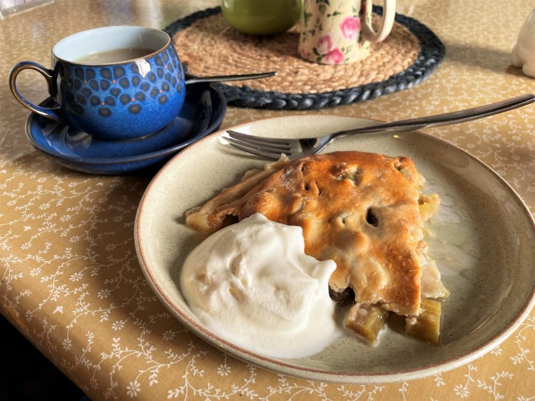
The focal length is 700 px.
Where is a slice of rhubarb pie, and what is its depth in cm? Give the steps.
Location: (349, 231)
Edges: (255, 172), (447, 293)
Size in the image = sqrt((447 - 255)^2 + (293 - 172)^2) = 227 px
Actual size ≈ 14.8 cm
Depth = focal length * actual size / size in the image = 700 * 14.8 / 227 = 45.6 cm
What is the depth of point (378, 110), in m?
0.64
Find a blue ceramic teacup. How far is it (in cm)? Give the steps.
Location: (111, 81)
Edges: (10, 83), (183, 80)
Size in the image = sqrt((183 - 10)^2 + (83 - 80)^2) = 173 px
Actual size ≈ 13.3 cm
Depth = focal length * actual size / size in the image = 700 * 13.3 / 173 = 53.8 cm
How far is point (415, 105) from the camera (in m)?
0.65
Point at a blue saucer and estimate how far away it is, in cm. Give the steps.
Location: (127, 151)
Edges: (37, 149), (223, 116)
Size in the image = sqrt((223 - 37)^2 + (149 - 116)^2) = 189 px
Actual size ≈ 15.2 cm
Depth = focal length * actual size / size in the image = 700 * 15.2 / 189 = 56.3 cm
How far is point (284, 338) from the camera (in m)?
0.40
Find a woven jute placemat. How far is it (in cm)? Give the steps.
Location: (298, 72)
Edges: (180, 58), (435, 67)
Size in the image = sqrt((435 - 180)^2 + (67 - 58)^2) = 255 px
Actual size ≈ 26.1 cm
Depth = focal length * actual size / size in the image = 700 * 26.1 / 255 = 71.6 cm
